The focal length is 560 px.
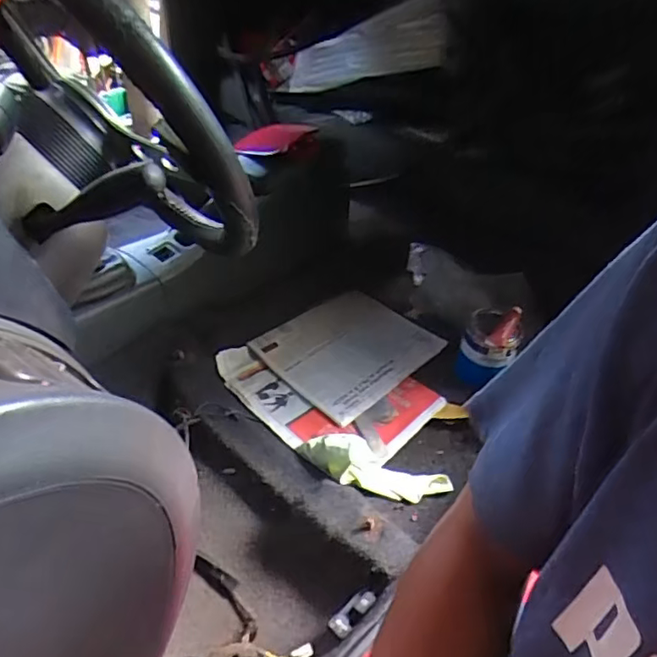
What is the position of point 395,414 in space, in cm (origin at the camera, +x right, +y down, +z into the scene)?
(12.7, 16.2, 105.5)

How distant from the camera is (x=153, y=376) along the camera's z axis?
98.5cm

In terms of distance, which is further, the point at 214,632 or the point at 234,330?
the point at 234,330

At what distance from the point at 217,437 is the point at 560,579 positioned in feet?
2.489

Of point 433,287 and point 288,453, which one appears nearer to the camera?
point 288,453

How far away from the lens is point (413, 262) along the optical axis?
4.634ft

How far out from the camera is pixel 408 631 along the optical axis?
1.005ft

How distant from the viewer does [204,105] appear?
1.290 ft

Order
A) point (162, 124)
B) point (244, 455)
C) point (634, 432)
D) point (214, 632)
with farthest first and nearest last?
point (244, 455)
point (214, 632)
point (162, 124)
point (634, 432)

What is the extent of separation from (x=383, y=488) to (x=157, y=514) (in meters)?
0.667

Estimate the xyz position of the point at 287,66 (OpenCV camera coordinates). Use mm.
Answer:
(-115, -731, 1563)

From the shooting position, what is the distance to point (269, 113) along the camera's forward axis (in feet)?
5.306

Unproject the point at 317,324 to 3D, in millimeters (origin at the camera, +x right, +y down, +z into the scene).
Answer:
(-23, -8, 1242)

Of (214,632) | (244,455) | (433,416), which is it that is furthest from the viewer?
(433,416)

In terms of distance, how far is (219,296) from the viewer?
3.761 ft

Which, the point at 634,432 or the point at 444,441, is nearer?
the point at 634,432

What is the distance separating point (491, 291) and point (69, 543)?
3.722 ft

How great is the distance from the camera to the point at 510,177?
132.5 cm

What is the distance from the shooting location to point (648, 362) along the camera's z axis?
22.7cm

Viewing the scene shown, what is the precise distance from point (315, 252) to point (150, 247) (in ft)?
1.182

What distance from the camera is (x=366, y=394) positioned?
109.5 cm

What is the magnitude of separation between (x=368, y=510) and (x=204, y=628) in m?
0.275

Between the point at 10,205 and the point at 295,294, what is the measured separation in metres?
0.894
